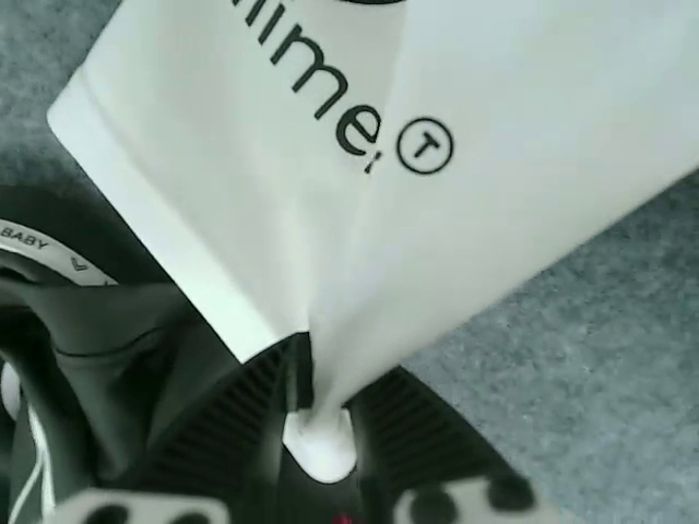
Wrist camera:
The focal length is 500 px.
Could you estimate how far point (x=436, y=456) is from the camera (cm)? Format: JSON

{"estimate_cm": 9.0}

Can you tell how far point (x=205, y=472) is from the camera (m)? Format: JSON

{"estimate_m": 0.086}

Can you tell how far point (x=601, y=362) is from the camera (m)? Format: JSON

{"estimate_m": 0.181}

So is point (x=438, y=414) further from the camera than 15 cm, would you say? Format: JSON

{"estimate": false}

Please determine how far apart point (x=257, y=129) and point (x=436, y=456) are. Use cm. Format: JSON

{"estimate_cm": 9.1}

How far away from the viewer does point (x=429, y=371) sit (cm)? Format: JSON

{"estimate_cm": 18.0}

